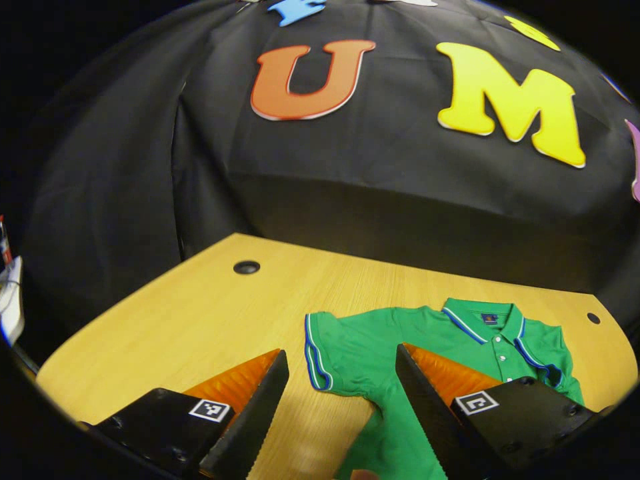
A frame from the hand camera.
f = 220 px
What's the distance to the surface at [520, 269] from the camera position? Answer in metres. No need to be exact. 0.33 m
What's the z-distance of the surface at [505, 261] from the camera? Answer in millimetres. 339 mm
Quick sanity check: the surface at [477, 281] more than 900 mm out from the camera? no
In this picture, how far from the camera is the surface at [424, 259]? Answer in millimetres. 411 mm
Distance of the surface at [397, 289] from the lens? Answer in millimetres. 357 mm
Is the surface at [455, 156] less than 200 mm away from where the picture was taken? no
